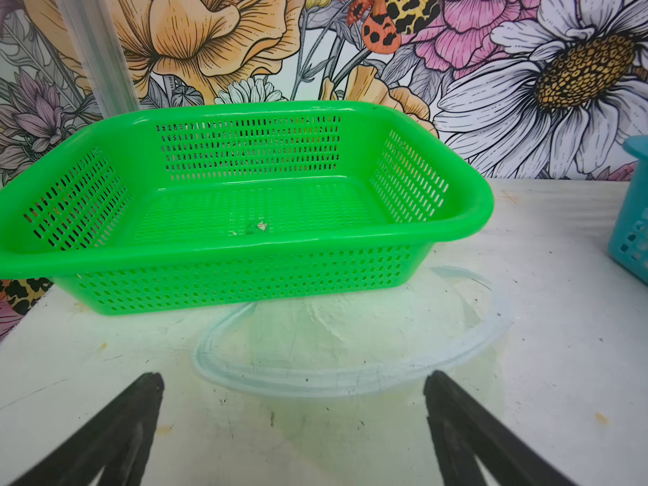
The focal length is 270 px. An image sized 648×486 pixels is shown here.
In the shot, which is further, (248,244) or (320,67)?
(320,67)

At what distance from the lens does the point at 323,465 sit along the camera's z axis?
169 millimetres

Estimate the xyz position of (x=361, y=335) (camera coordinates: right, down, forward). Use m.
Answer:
(0.029, 0.071, 0.233)

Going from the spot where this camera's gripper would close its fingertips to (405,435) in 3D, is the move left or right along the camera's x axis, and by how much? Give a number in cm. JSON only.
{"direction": "right", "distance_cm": 6.2}

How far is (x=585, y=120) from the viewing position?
16.93 inches

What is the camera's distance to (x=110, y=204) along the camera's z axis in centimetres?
28.3

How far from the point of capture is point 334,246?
6.71 inches

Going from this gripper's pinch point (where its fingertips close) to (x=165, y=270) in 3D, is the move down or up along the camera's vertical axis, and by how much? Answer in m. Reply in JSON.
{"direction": "up", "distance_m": 0.030}

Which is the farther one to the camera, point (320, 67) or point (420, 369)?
point (320, 67)

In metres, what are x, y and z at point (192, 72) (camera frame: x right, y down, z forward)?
(-0.190, -0.230, 0.368)

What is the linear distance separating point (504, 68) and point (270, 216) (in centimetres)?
36.0

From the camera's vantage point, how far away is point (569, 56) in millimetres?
379

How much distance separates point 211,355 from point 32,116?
1.028 ft

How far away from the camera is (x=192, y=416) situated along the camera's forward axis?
7.01 inches

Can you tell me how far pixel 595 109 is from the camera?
0.42 metres

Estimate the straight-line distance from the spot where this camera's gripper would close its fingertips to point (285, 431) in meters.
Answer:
0.11

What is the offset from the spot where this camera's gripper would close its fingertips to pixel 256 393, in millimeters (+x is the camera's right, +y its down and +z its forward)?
(-37, 52, 98)

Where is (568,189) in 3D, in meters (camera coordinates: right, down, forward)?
(0.342, -0.072, 0.426)

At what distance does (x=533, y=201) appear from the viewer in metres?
0.40

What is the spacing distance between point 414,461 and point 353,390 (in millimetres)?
49

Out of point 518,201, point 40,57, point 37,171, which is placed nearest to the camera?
point 37,171

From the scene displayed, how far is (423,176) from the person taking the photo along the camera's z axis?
0.28m

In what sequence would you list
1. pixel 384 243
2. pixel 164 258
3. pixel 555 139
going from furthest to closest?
pixel 555 139 > pixel 384 243 > pixel 164 258

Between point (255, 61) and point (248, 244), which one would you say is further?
point (255, 61)

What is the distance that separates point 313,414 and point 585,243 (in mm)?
351

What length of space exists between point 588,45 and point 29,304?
72.3 centimetres

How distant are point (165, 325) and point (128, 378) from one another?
44 mm
